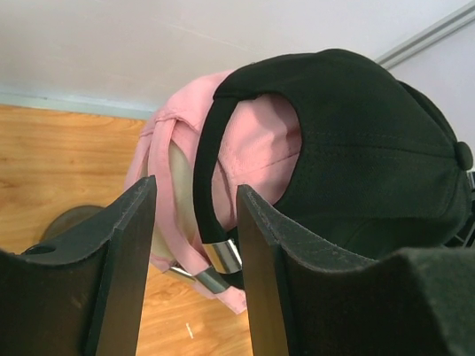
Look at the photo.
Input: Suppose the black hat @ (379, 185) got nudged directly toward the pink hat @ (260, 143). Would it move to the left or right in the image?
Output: left
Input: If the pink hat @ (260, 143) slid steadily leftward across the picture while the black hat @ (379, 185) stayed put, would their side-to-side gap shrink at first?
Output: no
